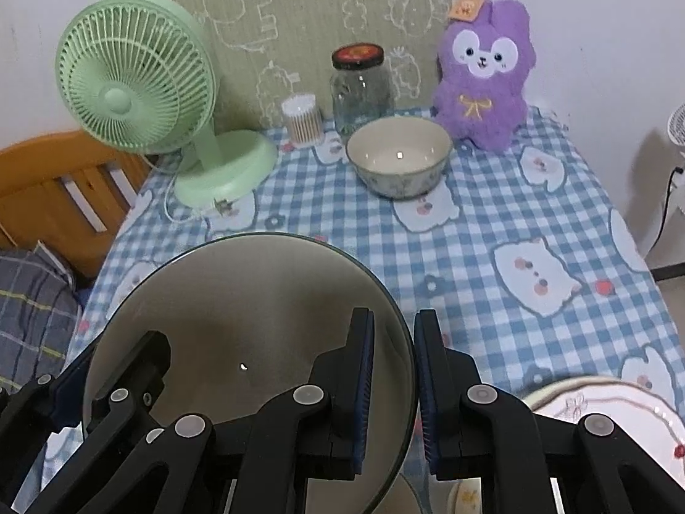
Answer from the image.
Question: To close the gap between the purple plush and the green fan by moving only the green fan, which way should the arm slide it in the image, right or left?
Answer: right

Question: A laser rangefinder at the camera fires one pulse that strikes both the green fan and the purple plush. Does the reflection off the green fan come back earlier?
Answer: yes

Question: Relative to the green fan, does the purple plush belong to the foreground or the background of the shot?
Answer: the background

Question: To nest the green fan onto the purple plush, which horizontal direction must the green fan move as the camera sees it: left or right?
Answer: right

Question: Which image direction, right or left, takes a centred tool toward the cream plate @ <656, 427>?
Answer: right

